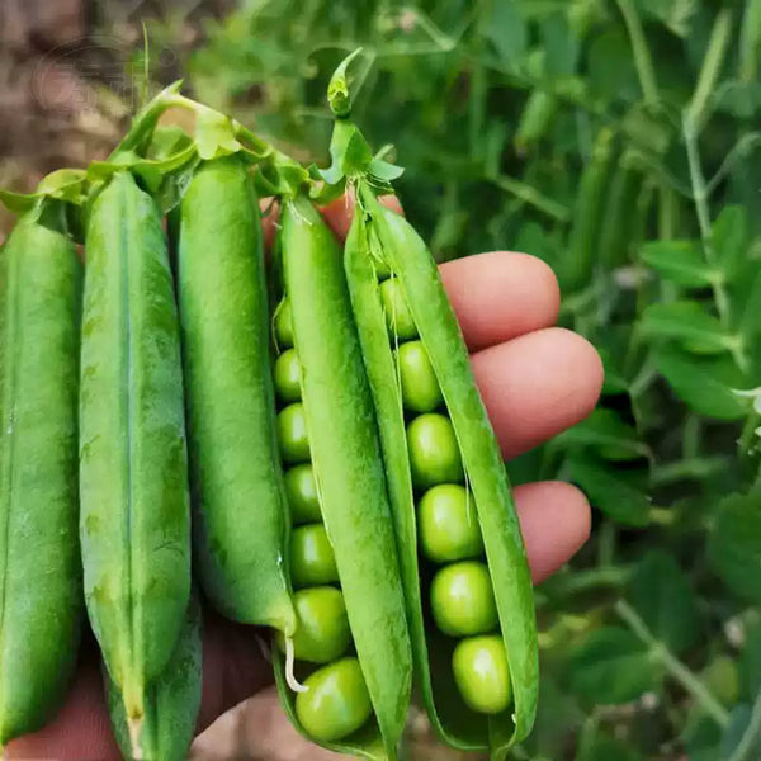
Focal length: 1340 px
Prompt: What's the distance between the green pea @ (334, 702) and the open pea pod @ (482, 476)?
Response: 3.8 cm.

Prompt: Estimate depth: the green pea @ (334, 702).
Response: 19.0 cm.

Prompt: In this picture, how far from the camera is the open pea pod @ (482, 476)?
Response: 19.3 cm.

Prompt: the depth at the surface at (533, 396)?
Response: 21.8 cm.

